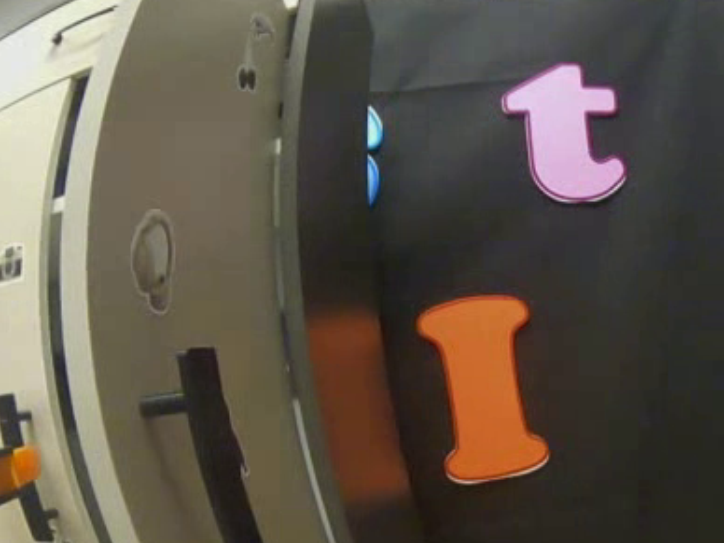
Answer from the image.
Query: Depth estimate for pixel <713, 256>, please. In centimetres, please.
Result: 84.3 centimetres.
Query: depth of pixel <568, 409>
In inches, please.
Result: 32.2 inches.
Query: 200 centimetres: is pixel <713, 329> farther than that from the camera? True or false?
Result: False.
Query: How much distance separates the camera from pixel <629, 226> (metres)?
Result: 0.863 metres.
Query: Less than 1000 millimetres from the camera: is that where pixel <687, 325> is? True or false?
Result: True.
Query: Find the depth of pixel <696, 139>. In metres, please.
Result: 0.885 metres.
